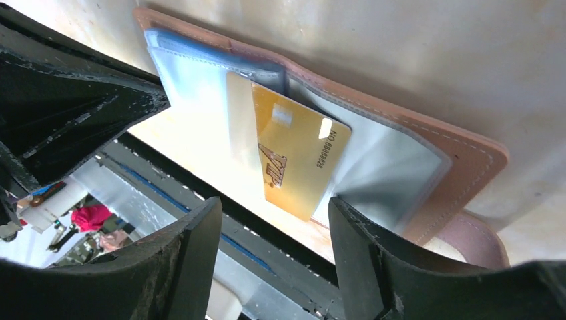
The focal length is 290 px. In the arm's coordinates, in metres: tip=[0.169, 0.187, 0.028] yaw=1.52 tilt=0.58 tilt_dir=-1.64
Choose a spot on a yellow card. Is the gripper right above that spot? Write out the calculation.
Yellow card: pixel (303, 138)
Going straight down, the gripper lands at: (285, 189)
Gap right in the picture ≈ 0.008 m
Gap up in the picture ≈ 0.043 m
Picture right, in the arm's axes = (cos(yaw), sin(yaw)) = (cos(1.52), sin(1.52)) = (0.051, 0.999)
Picture up, in the arm's axes = (-sin(yaw), cos(yaw)) = (-0.999, 0.051)
Move = gap right × picture right + gap up × picture up = 0.008 × (0.051, 0.999) + 0.043 × (-0.999, 0.051) = (-0.043, 0.010) m
Goal = tip + move = (0.169, 0.187) + (-0.043, 0.010) = (0.126, 0.197) m
Distance to move = √((-0.043)² + 0.010²) = 0.044 m
Lined up (within 0.02 m)? 0.044 ≥ 0.02, so no
